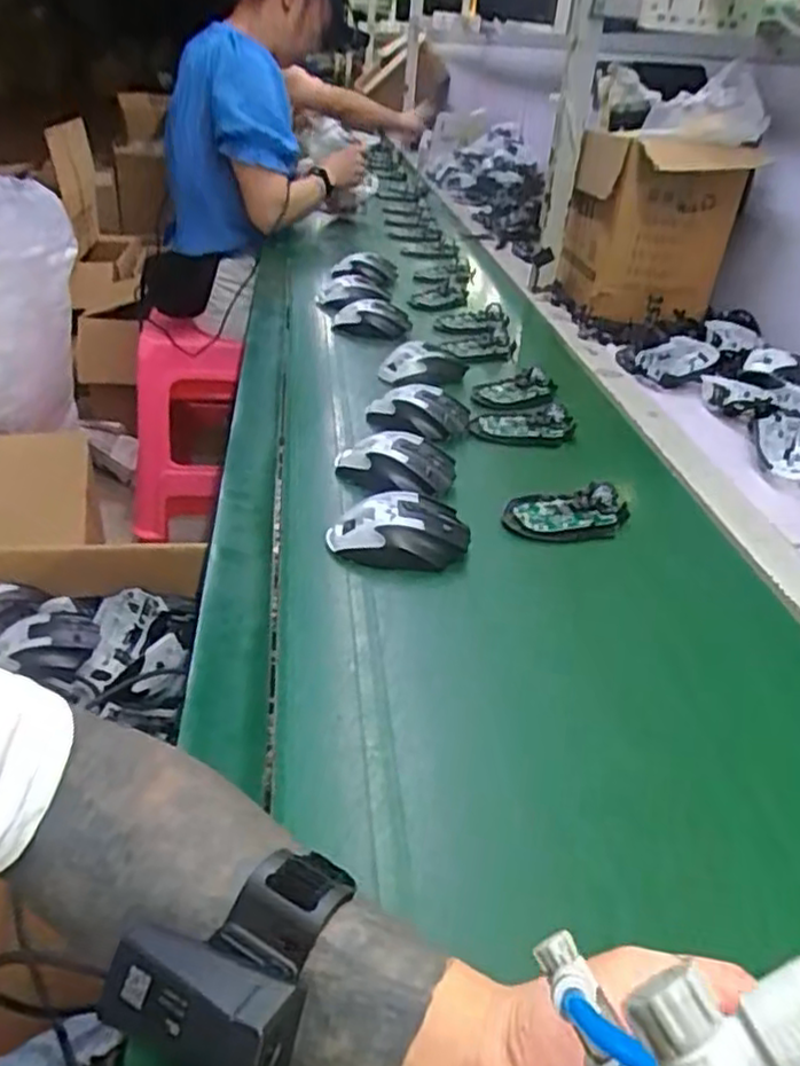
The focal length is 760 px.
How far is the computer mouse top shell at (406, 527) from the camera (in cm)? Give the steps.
Endpoints: (326, 530), (470, 539)
Actual size ≈ 12.0 cm
Size in pixels = √((470 - 326)² + (539 - 530)²) = 144 px
Distance from the camera = focal length × actual size / size in pixels = 760 × 12.0 / 144 = 63.3 cm
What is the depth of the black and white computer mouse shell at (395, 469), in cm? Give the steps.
Endpoints: (335, 458), (455, 468)
Actual size ≈ 11.4 cm
Size in pixels = √((455 - 335)² + (468 - 458)²) = 120 px
Distance from the camera = focal length × actual size / size in pixels = 760 × 11.4 / 120 = 72.2 cm
